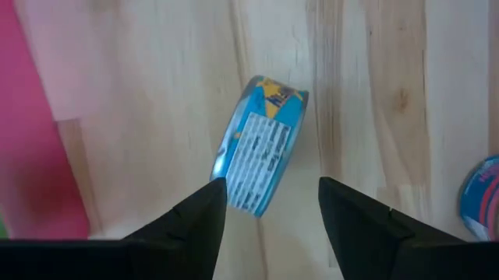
Q1. Relative to the gripper, how far over to the left or right is the small blue-labelled tin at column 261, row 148? I need it in inches.
A1. 0.2 left

Q2. In the gripper frame, how far must I translate up or down so I'm aligned with the small blue-labelled tin? I need it in inches.
A2. 0.4 up

Q3. How far is the small blue-labelled tin beyond where the jaws currently end, along the gripper axis? I need it in inches. Number only.
A3. 0.7

